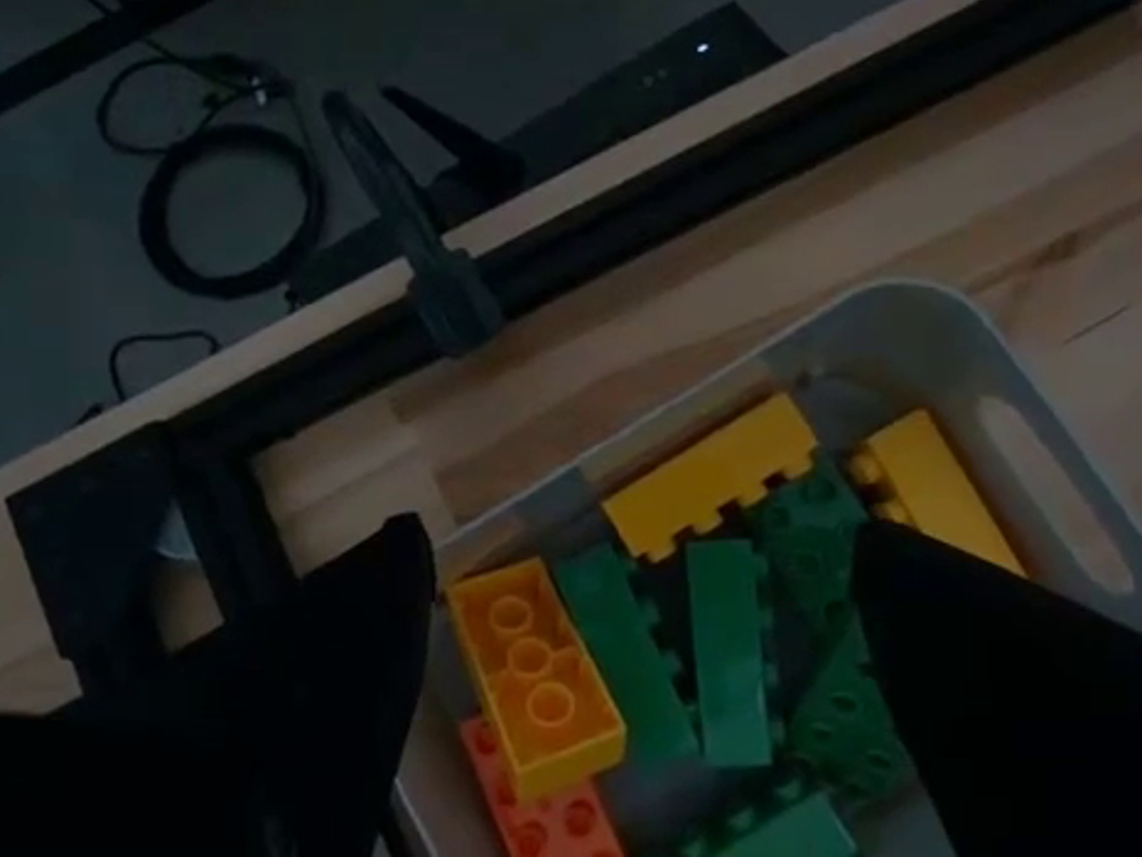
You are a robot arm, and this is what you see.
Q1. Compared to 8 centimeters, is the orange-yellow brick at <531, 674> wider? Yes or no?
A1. no

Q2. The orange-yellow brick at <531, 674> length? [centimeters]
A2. About 6.5 centimeters, I think.

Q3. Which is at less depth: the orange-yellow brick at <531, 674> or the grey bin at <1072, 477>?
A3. Pretty sure it's the grey bin.

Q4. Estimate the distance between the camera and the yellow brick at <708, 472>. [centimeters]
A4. The yellow brick at <708, 472> sits about 23.3 centimeters away.

